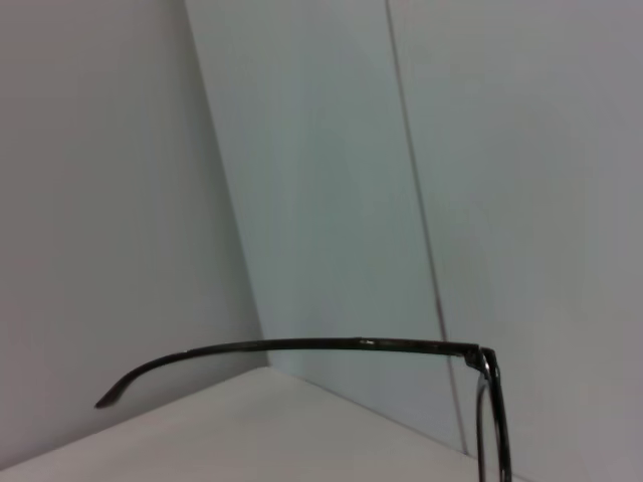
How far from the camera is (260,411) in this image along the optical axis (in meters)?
0.80

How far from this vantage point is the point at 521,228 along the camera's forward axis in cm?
44.4

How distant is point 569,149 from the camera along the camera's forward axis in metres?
0.39

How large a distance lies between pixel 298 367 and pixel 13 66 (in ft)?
1.74

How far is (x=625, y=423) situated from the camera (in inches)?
16.44

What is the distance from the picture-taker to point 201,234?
2.855 ft

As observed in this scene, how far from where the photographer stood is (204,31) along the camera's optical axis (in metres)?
0.80

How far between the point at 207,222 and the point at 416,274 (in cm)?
39.0

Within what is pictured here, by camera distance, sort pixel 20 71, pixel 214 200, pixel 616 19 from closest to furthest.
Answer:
1. pixel 616 19
2. pixel 20 71
3. pixel 214 200

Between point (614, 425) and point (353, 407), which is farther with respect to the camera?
point (353, 407)

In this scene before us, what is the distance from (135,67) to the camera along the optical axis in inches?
30.92

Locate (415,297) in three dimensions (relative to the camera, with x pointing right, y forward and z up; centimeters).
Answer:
(8.6, 60.0, -5.5)

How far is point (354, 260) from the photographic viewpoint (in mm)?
678

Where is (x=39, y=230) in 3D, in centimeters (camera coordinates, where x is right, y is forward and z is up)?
(-34.9, 74.4, 1.5)

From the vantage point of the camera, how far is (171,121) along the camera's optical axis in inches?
32.44

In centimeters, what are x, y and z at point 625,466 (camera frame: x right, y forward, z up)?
(20.6, 42.5, -15.5)

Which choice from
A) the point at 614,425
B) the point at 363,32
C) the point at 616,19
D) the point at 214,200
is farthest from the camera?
the point at 214,200

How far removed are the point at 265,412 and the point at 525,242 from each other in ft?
1.54

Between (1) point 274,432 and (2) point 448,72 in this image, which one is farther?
(1) point 274,432

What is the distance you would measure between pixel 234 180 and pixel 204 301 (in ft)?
0.60

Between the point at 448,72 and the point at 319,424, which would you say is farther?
the point at 319,424

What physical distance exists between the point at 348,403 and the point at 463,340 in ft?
0.90

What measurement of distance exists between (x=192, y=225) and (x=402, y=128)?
0.42 m
